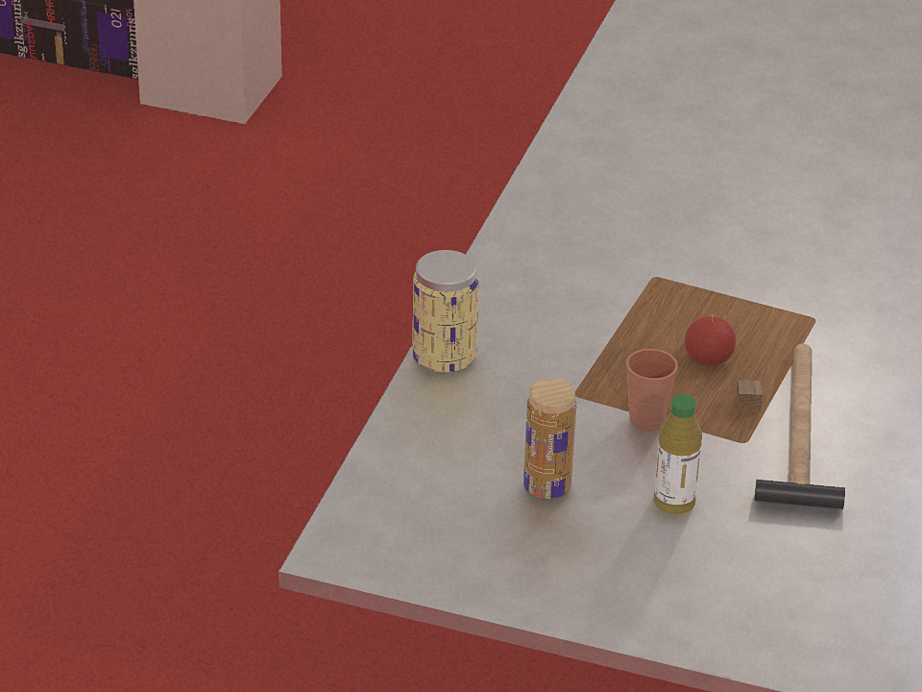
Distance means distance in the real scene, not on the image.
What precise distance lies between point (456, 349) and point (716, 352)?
0.345 metres

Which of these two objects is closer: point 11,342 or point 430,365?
point 430,365

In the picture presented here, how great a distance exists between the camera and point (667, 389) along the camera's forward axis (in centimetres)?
319.3

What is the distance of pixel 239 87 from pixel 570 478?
2231mm

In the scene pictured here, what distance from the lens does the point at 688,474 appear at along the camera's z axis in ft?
10.057

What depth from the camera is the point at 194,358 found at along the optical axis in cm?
454.2

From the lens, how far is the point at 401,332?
15.168 feet

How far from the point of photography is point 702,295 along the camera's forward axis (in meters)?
3.482

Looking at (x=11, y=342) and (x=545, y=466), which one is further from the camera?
(x=11, y=342)

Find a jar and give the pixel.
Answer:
(549, 438)

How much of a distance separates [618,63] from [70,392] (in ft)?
3.868

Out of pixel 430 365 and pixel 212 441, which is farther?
pixel 212 441

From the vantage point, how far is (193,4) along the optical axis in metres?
5.069

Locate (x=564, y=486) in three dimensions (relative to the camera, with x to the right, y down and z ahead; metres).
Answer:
(0.128, 0.175, 3.108)

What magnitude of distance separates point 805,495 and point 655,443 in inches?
8.56

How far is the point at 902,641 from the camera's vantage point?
9.589 ft

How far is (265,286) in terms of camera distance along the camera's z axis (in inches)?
186.26

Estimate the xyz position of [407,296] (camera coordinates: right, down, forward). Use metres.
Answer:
(-0.100, -0.093, 4.716)

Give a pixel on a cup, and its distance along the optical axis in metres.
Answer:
(649, 387), 3.181 metres
